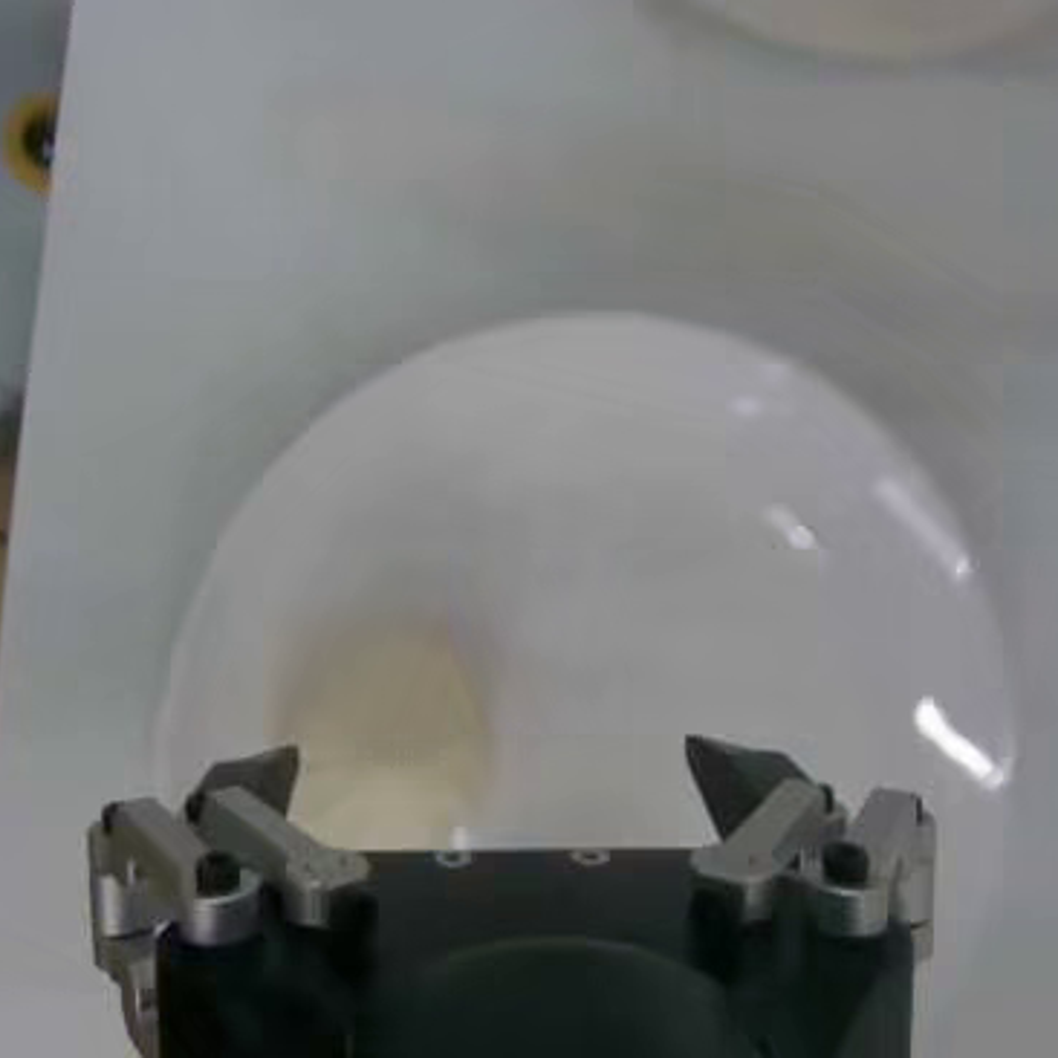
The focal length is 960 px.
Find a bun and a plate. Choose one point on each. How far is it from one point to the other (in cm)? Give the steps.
Bun: pixel (385, 712), depth ~ 34.6 cm
Plate: pixel (680, 484), depth ~ 35.5 cm
Difference in the image plane ~ 13.7 cm
Depth difference = 35.5 - 34.6 = 0.9 cm
Straight-line distance = sqrt(difference in the image plane**2 + depth difference**2) = sqrt(13.7**2 + 0.9**2) = 13.7 cm
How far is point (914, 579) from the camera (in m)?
0.355
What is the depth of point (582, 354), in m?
0.335
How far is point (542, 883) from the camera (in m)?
0.156
